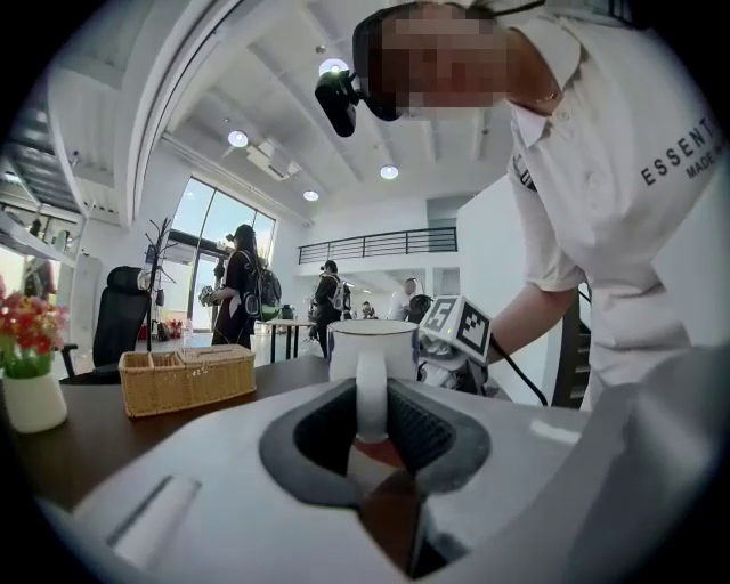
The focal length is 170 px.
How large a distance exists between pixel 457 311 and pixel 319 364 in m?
0.544

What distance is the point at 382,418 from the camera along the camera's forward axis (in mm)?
87

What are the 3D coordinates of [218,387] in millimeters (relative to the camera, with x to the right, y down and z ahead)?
(-325, 209, 279)

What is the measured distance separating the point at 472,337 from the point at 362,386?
0.160 meters

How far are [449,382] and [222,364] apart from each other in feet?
1.436

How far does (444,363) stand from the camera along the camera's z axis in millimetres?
187

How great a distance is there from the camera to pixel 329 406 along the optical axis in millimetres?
70

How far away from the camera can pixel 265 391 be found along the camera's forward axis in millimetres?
354

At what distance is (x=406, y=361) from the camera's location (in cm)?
11.0

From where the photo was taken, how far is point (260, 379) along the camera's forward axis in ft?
1.364

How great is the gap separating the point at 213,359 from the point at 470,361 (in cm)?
46.7

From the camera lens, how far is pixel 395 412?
0.269 feet

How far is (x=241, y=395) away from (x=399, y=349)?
43.5 cm

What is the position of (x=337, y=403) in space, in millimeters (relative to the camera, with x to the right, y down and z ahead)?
(-14, 55, 75)

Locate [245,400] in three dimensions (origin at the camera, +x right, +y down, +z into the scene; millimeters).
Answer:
(-270, 244, 300)

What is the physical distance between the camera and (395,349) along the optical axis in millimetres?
107

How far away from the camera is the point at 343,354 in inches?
4.29
